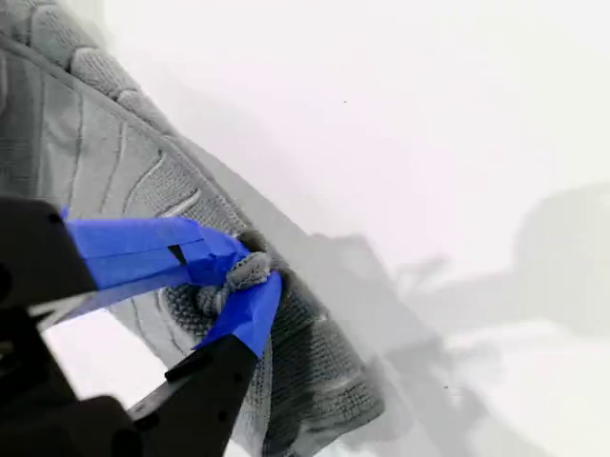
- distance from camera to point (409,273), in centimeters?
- 16.1 centimeters
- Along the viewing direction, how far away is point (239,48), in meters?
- 0.161 meters
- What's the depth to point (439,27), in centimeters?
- 13.2 centimeters
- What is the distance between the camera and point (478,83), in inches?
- 5.2 inches
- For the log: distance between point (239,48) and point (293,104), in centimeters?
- 2.9 centimeters
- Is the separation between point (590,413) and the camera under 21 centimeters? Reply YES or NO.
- YES
